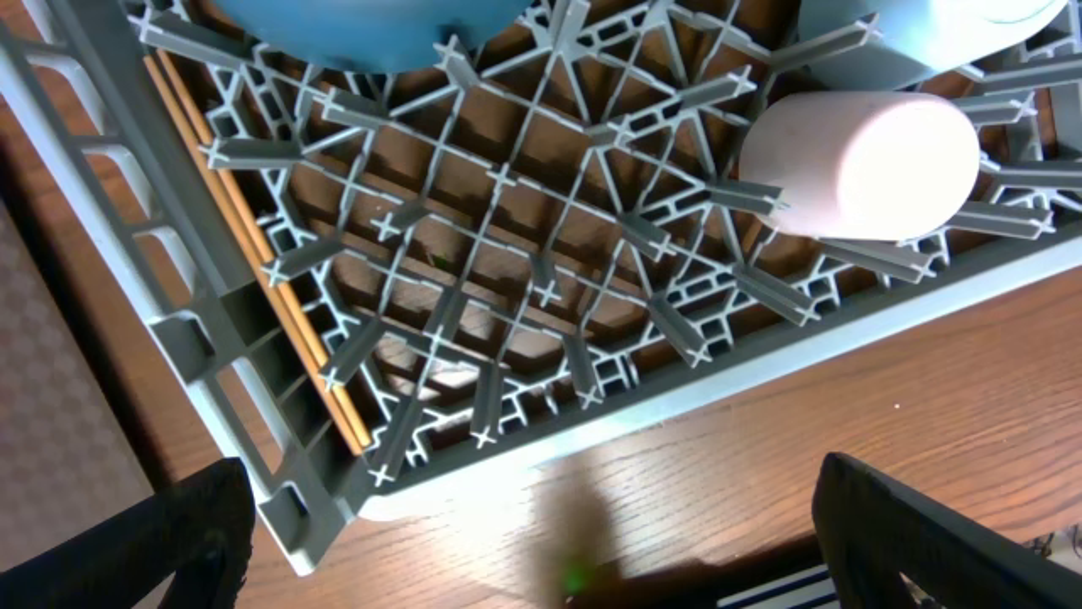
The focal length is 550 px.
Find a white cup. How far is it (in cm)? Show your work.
Pixel: (869, 154)
Endpoints: (859, 92), (859, 237)
Size in pixels = 237 - 92 = 145 px
Actual size ≈ 6.1 cm
Depth = focal length × actual size / size in pixels = 550 × 6.1 / 145 = 23.1 cm
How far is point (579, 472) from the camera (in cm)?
36.8
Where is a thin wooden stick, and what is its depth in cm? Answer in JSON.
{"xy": [220, 180], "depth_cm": 29.0}
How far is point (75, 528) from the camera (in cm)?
36.3
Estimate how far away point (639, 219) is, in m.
0.30
